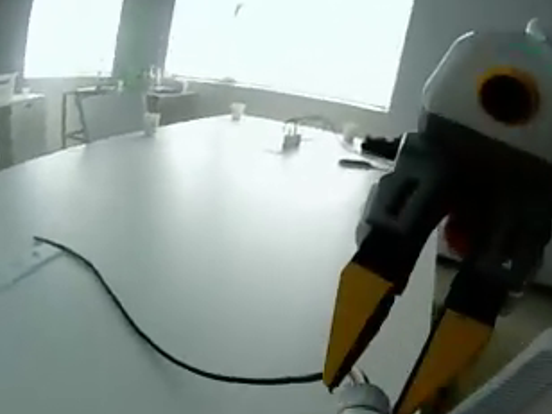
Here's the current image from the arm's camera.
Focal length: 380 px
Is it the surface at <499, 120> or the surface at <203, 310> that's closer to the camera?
surface at <499, 120>

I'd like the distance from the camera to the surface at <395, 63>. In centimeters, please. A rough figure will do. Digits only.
228

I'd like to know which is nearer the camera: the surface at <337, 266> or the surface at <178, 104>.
surface at <337, 266>

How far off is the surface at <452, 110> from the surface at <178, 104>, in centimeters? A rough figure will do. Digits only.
293

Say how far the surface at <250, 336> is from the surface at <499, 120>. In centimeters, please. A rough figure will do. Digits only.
37

